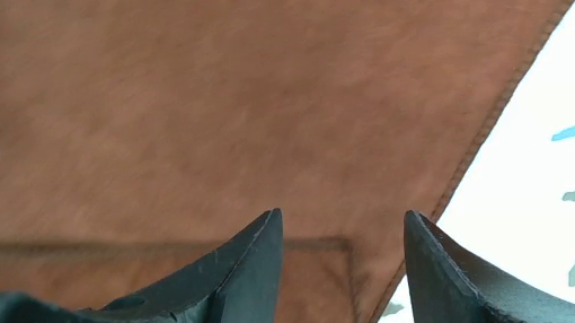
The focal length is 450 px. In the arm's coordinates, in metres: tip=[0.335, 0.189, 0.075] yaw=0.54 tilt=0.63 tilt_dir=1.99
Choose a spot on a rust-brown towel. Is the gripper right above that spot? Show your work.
Rust-brown towel: pixel (203, 60)
Going straight down, the gripper lands at: (331, 172)
Error right in the picture ≈ -0.055 m
Error up in the picture ≈ 0.052 m
Picture right, in the arm's axes = (cos(yaw), sin(yaw)) = (cos(0.54), sin(0.54)) = (0.858, 0.514)
Picture up, in the arm's axes = (-sin(yaw), cos(yaw)) = (-0.514, 0.858)
Move = error right × picture right + error up × picture up = -0.055 × (0.858, 0.514) + 0.052 × (-0.514, 0.858) = (-0.074, 0.016) m
Target = tip + move = (0.335, 0.189) + (-0.074, 0.016) = (0.261, 0.205) m
Length of the move = √((-0.074)² + 0.016²) = 0.076 m
Lined up (within 0.02 m)? 0.076 ≥ 0.02, so no
